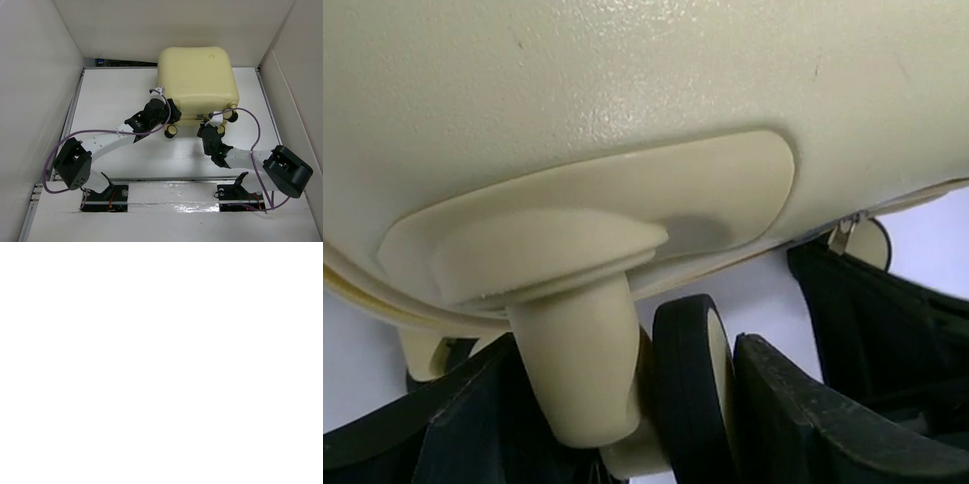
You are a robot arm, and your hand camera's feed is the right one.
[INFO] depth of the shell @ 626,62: 0.08 metres
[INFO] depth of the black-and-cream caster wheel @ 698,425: 0.11 metres
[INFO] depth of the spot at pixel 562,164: 0.08 metres
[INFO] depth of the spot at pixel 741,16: 0.09 metres
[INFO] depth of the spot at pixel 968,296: 0.50 metres
